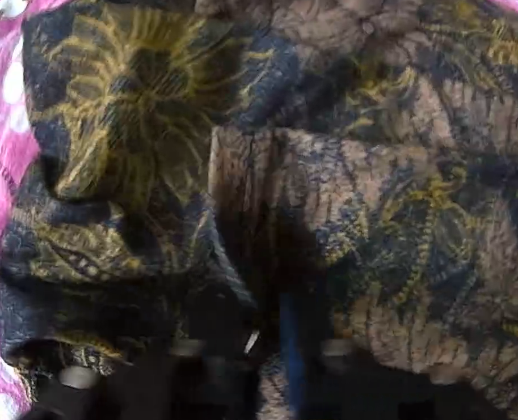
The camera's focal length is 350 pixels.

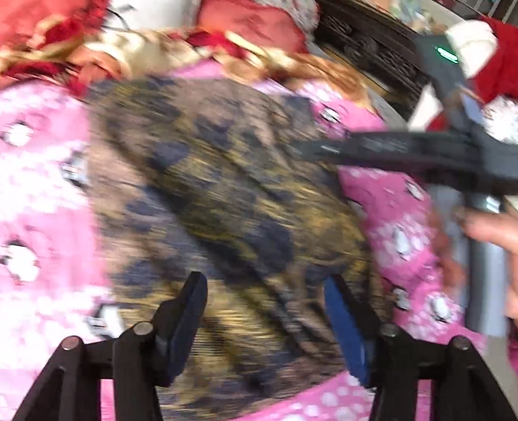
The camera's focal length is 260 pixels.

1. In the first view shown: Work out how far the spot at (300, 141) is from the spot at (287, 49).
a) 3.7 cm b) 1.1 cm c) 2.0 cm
a
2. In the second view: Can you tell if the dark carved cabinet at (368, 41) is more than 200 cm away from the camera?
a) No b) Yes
a
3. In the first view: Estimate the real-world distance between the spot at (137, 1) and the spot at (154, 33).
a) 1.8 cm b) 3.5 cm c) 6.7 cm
a
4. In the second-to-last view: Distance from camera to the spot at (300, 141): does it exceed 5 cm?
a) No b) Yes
b
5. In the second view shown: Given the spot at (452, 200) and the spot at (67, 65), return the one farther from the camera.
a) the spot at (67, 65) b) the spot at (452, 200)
a
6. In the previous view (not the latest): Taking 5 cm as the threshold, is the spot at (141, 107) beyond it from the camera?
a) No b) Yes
b
